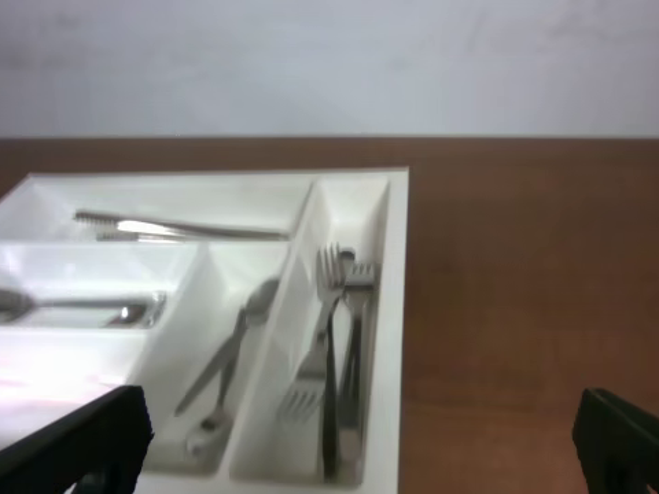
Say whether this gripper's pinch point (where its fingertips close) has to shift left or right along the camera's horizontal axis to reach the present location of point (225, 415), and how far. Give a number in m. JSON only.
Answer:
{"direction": "left", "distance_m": 0.078}

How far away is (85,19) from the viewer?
2.043 feet

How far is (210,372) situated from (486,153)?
41.8 centimetres

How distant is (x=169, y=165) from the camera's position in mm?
631

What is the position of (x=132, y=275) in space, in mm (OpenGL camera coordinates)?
(-185, -26, -431)

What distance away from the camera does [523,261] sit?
39.9 cm

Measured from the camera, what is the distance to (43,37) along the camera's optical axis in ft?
2.153

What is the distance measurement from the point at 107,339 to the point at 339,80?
16.75 inches

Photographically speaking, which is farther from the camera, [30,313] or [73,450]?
[30,313]

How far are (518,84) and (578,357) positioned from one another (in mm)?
365

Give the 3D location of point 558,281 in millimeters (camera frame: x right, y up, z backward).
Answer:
(199, -30, -374)

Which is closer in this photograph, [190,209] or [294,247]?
[294,247]

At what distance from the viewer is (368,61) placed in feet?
1.855

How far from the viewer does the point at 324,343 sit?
1.139 ft

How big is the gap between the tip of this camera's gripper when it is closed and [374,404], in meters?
0.169

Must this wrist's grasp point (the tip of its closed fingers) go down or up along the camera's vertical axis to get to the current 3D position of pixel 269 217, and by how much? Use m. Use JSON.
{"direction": "up", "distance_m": 0.066}

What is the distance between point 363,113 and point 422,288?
317 millimetres

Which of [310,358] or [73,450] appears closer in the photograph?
[73,450]

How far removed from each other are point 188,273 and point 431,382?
0.214 meters

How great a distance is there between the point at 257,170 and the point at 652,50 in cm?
49.1

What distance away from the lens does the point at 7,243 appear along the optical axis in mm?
442

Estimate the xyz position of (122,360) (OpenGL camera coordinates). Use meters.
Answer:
(-0.153, -0.084, -0.340)

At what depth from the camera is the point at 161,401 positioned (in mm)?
322

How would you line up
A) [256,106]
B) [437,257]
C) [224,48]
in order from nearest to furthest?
[437,257] < [224,48] < [256,106]

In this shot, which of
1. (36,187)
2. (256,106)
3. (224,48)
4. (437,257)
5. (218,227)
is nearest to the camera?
(437,257)

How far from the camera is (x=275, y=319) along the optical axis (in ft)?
1.055

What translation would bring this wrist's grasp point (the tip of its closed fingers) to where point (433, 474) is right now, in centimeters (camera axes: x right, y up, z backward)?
(5.8, -10.5, -17.4)
